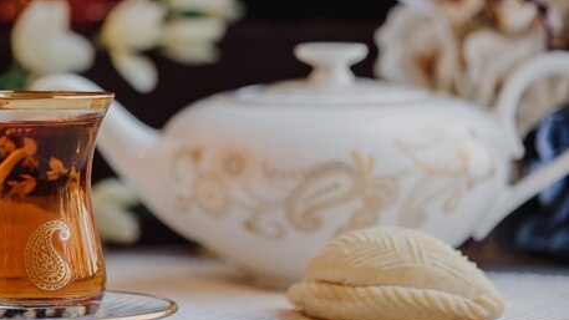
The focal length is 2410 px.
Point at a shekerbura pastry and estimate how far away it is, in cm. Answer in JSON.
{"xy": [395, 282], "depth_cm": 97.9}
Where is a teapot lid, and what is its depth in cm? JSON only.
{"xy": [330, 82], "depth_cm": 110.0}
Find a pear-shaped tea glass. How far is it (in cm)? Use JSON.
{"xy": [32, 203], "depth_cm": 93.3}
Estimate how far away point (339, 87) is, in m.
1.094
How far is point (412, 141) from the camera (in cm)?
107.0
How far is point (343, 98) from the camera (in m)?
1.085
